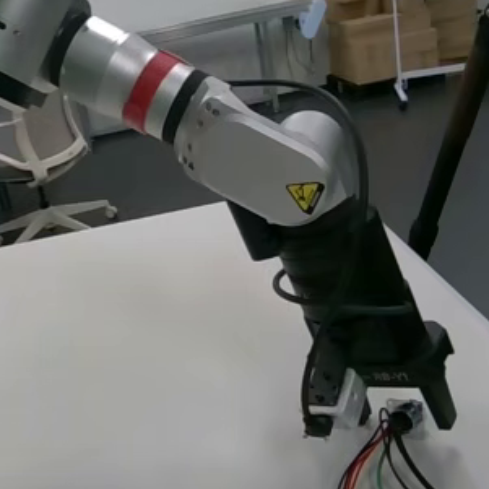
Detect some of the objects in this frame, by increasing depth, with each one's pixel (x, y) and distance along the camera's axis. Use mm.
1. brown cardboard box: [421, 18], 4428 mm
2. brown cardboard box: [447, 56], 4549 mm

